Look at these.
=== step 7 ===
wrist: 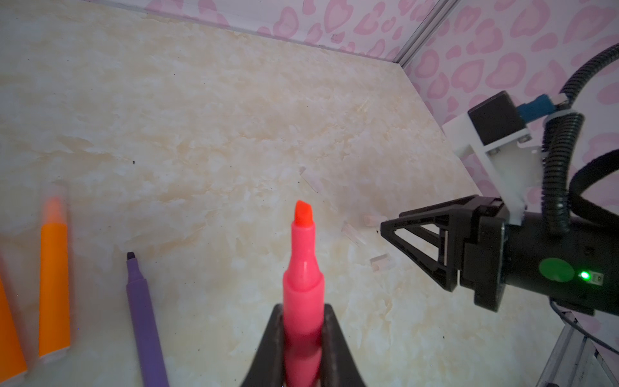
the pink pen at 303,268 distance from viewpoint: 6.9 cm
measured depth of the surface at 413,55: 66.8 cm
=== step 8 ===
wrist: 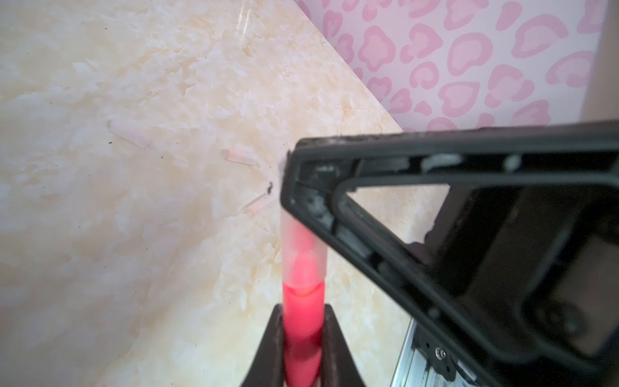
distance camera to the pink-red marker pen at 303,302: 7.0 cm
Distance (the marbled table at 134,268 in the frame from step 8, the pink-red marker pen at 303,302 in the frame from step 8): 19.6 cm
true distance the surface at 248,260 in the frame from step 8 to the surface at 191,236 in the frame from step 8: 6.3 cm
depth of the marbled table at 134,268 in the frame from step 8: 19.3 cm
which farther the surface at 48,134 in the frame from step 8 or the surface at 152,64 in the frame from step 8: The surface at 152,64 in the frame from step 8
